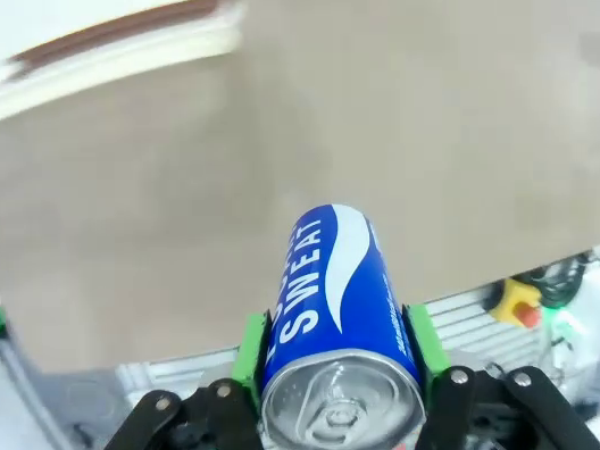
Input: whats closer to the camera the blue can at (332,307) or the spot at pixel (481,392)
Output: spot at pixel (481,392)
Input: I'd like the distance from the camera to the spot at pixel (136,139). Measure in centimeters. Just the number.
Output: 41.4
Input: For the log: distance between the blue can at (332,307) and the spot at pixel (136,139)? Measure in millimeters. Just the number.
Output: 359
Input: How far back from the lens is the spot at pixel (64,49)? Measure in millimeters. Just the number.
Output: 367
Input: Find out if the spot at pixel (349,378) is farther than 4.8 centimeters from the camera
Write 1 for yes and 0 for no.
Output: 1
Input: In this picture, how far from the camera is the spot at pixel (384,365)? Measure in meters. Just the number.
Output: 0.111
